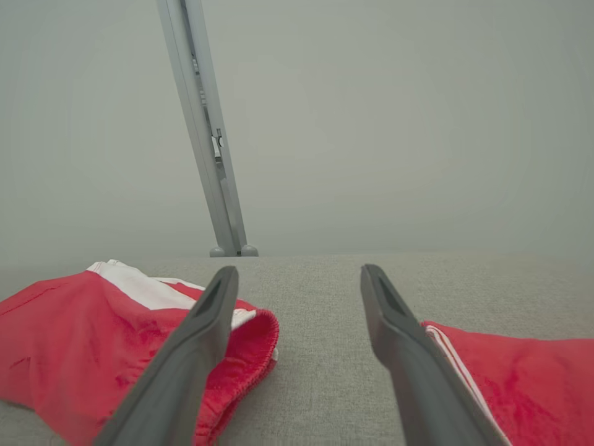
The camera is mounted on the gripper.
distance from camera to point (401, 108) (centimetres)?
60.2
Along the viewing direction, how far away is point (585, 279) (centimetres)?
27.7
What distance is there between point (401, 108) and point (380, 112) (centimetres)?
3.9
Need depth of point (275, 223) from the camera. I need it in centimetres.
71.0
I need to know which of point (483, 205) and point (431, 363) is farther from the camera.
point (483, 205)
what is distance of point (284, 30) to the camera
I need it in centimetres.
59.6
